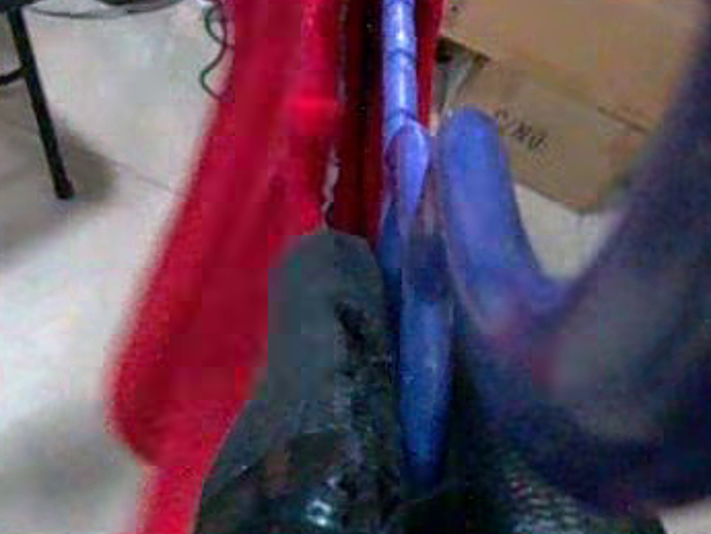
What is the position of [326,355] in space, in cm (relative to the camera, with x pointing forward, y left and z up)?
(7.1, 0.2, -0.7)

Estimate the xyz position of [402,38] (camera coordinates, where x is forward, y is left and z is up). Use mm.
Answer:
(124, -7, 35)

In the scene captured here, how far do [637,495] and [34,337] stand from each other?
99.2cm

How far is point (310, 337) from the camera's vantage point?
7.3 cm

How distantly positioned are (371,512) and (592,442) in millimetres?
19

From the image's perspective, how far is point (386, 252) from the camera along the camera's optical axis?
0.280 feet

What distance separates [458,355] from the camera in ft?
0.247

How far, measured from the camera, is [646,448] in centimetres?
6.4

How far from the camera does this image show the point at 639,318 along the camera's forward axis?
64 millimetres

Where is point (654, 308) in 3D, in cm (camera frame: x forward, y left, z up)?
(6.2, -2.2, -0.3)

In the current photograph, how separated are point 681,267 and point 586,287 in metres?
0.012

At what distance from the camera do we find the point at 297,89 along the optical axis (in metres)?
0.135

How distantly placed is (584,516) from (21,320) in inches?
39.48

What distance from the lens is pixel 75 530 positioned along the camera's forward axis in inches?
34.06

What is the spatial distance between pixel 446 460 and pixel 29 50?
3.477 ft

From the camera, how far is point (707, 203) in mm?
56

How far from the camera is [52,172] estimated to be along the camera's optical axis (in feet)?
3.524
